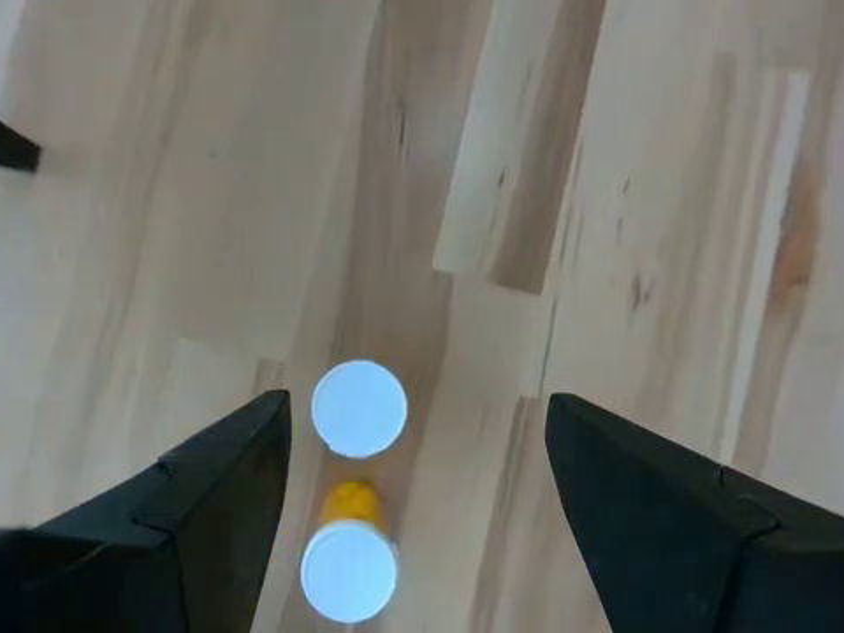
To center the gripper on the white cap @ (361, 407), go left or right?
left
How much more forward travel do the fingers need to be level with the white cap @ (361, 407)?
38 mm
